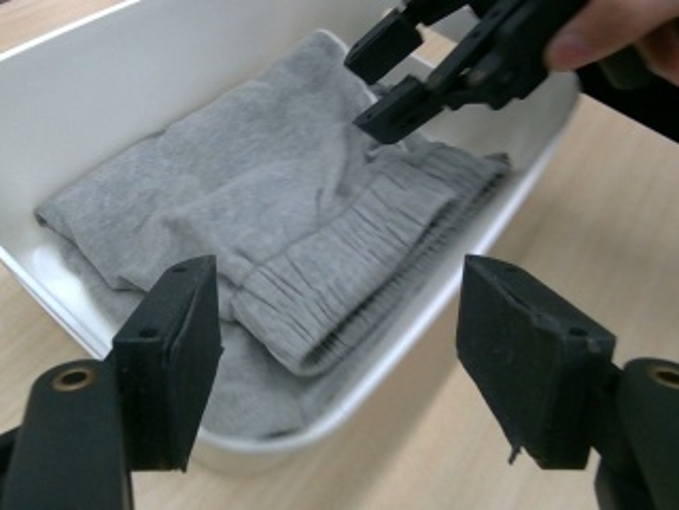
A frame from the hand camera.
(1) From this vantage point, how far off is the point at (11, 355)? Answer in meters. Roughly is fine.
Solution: roughly 0.20 meters
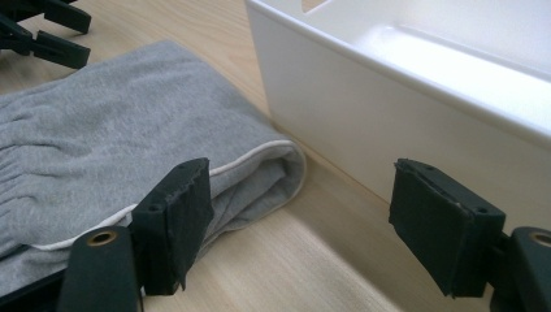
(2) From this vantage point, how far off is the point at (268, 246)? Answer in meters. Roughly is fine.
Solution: roughly 0.16 meters
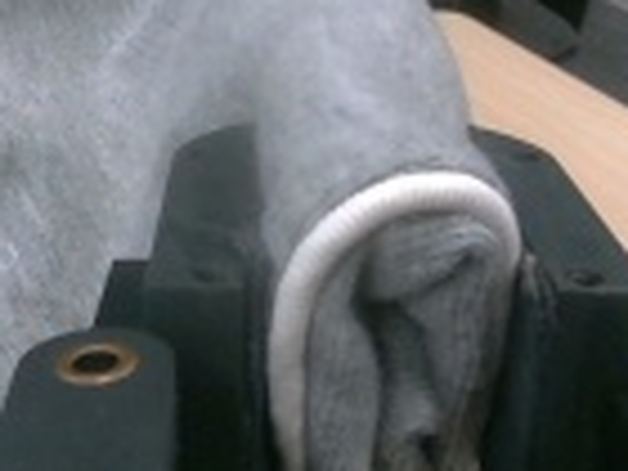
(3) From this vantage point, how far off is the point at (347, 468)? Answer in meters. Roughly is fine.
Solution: roughly 0.09 meters
